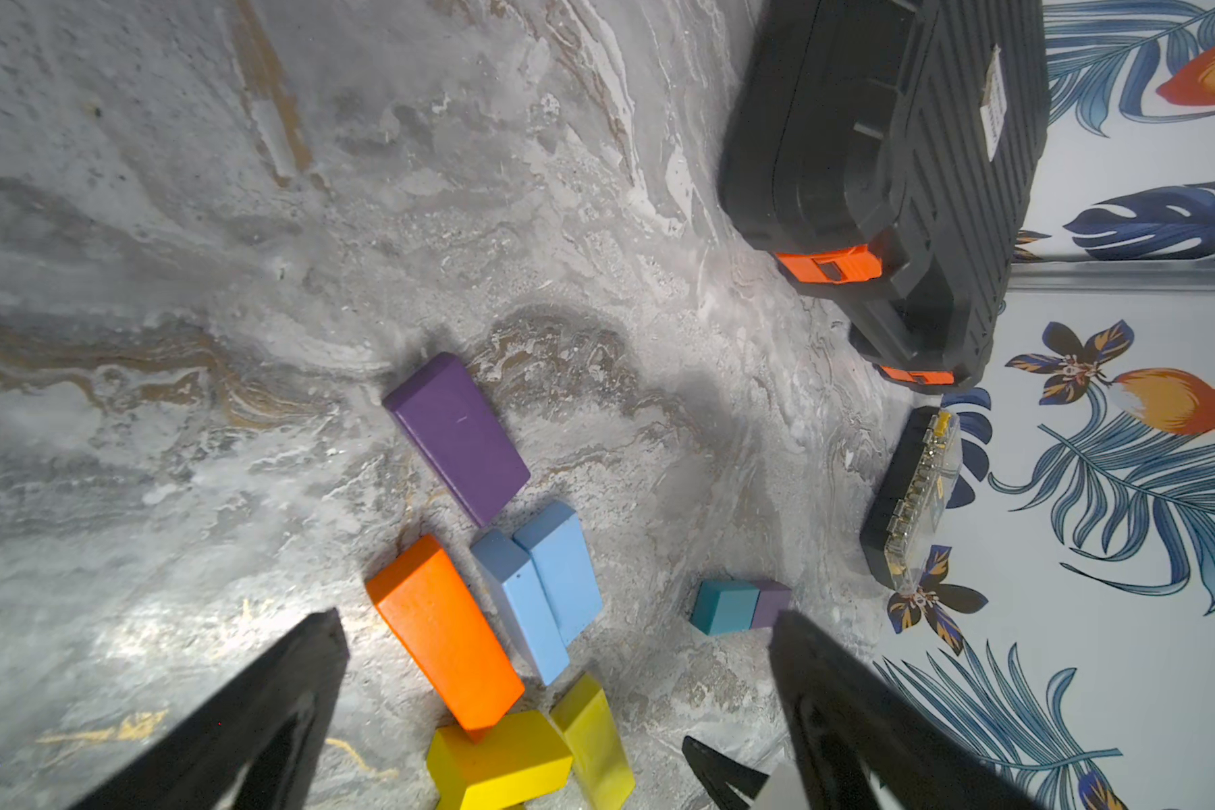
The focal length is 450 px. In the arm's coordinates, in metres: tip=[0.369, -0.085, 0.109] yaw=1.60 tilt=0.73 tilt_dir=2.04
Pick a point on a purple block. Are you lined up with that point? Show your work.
Purple block: pixel (439, 409)
Where the gripper would land if lowered straight down: (395, 490)
Error right in the image ≈ 0.012 m
Error up in the image ≈ 0.031 m
Image right, in the arm's axes = (cos(yaw), sin(yaw)) = (cos(1.60), sin(1.60)) = (-0.029, 1.000)
Image up, in the arm's axes = (-sin(yaw), cos(yaw)) = (-1.000, -0.029)
Move = error right × image right + error up × image up = 0.012 × (-0.029, 1.000) + 0.031 × (-1.000, -0.029) = (-0.031, 0.011) m
New position = tip + move = (0.369, -0.085) + (-0.031, 0.011) = (0.338, -0.074) m
Distance to move = √((-0.031)² + 0.011²) = 0.033 m
Lined up (within 0.02 m)? 0.033 ≥ 0.02, so no
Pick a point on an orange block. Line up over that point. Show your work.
Orange block: pixel (420, 595)
Where the gripper would land if lowered straight down: (395, 490)
Error right in the image ≈ 0.002 m
Error up in the image ≈ -0.034 m
Image right, in the arm's axes = (cos(yaw), sin(yaw)) = (cos(1.60), sin(1.60)) = (-0.029, 1.000)
Image up, in the arm's axes = (-sin(yaw), cos(yaw)) = (-1.000, -0.029)
Move = error right × image right + error up × image up = 0.002 × (-0.029, 1.000) + (-0.034) × (-1.000, -0.029) = (0.034, 0.003) m
New position = tip + move = (0.369, -0.085) + (0.034, 0.003) = (0.403, -0.082) m
Distance to move = √(0.034² + 0.003²) = 0.034 m
Lined up before moving (within 0.02 m)? 0.034 ≥ 0.02, so no
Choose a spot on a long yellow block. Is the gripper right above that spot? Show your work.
Long yellow block: pixel (488, 774)
Where the gripper would land if lowered straight down: (395, 490)
Error right in the image ≈ 0.021 m
Error up in the image ≈ -0.113 m
Image right, in the arm's axes = (cos(yaw), sin(yaw)) = (cos(1.60), sin(1.60)) = (-0.029, 1.000)
Image up, in the arm's axes = (-sin(yaw), cos(yaw)) = (-1.000, -0.029)
Move = error right × image right + error up × image up = 0.021 × (-0.029, 1.000) + (-0.113) × (-1.000, -0.029) = (0.112, 0.024) m
New position = tip + move = (0.369, -0.085) + (0.112, 0.024) = (0.481, -0.061) m
Distance to move = √(0.112² + 0.024²) = 0.115 m
Lined up (within 0.02 m)? 0.115 ≥ 0.02, so no
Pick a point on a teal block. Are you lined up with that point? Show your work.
Teal block: pixel (726, 600)
Where the gripper would land if lowered straight down: (395, 490)
Error right in the image ≈ 0.212 m
Error up in the image ≈ -0.126 m
Image right, in the arm's axes = (cos(yaw), sin(yaw)) = (cos(1.60), sin(1.60)) = (-0.029, 1.000)
Image up, in the arm's axes = (-sin(yaw), cos(yaw)) = (-1.000, -0.029)
Move = error right × image right + error up × image up = 0.212 × (-0.029, 1.000) + (-0.126) × (-1.000, -0.029) = (0.120, 0.216) m
New position = tip + move = (0.369, -0.085) + (0.120, 0.216) = (0.489, 0.131) m
Distance to move = √(0.120² + 0.216²) = 0.247 m
Lined up (within 0.02 m)? 0.247 ≥ 0.02, so no
